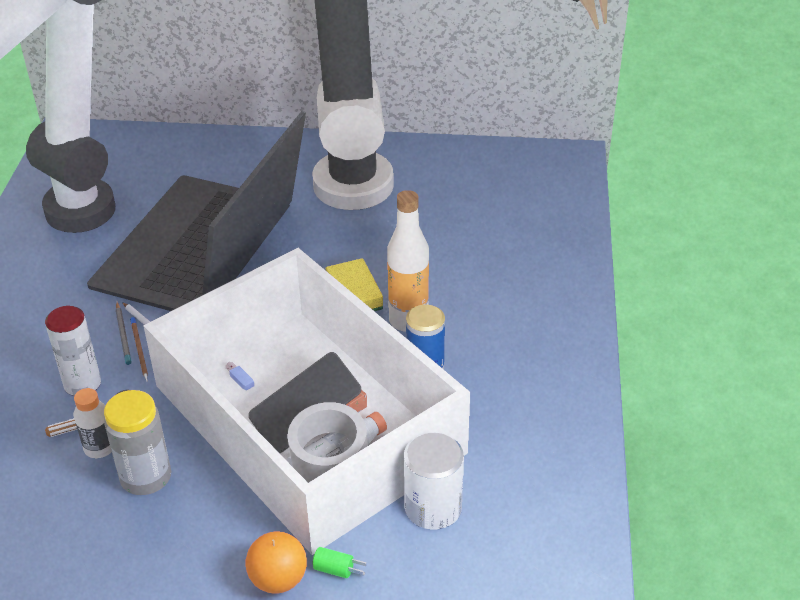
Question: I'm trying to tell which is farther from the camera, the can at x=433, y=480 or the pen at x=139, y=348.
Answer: The pen.

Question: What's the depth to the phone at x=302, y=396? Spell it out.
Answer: Five feet.

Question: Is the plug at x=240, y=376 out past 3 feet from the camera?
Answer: Yes.

